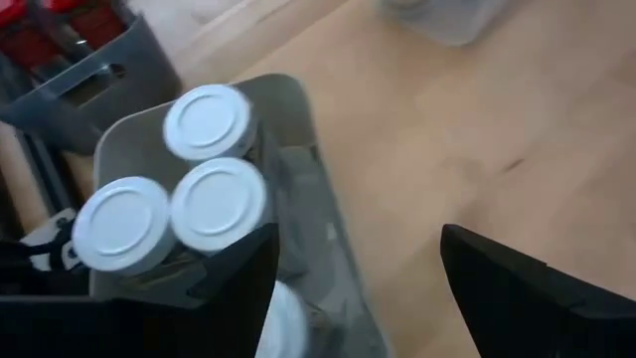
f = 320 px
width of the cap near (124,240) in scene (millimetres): 44
